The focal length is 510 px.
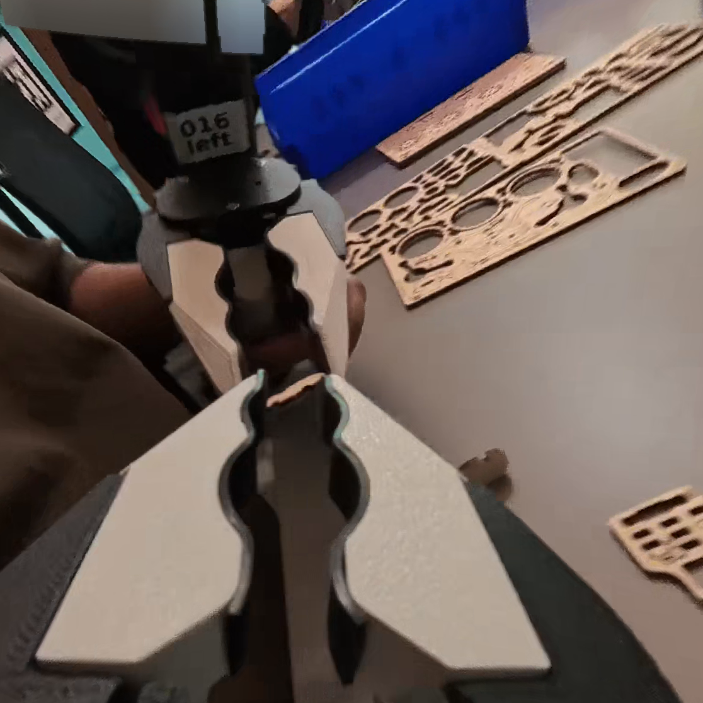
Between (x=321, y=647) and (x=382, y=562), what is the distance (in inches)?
5.45

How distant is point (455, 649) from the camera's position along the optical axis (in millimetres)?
62

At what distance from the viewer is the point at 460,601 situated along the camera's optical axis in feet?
0.227

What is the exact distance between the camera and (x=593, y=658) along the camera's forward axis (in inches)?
2.49

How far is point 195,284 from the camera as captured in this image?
21.4cm

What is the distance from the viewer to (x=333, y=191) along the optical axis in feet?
1.900

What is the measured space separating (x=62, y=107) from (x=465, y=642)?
1995 mm

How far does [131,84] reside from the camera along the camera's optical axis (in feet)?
3.400

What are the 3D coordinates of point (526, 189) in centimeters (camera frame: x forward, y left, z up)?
(38.9, -11.8, 10.8)

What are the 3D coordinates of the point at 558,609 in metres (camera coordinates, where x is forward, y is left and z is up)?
(0.069, -0.028, -0.036)

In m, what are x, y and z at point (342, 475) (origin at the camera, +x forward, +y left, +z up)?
(0.102, 0.002, -0.026)

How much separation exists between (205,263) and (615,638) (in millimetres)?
201

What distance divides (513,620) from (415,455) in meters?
0.038

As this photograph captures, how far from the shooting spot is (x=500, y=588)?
72mm

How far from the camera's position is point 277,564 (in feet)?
0.757

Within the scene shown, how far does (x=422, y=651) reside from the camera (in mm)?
62
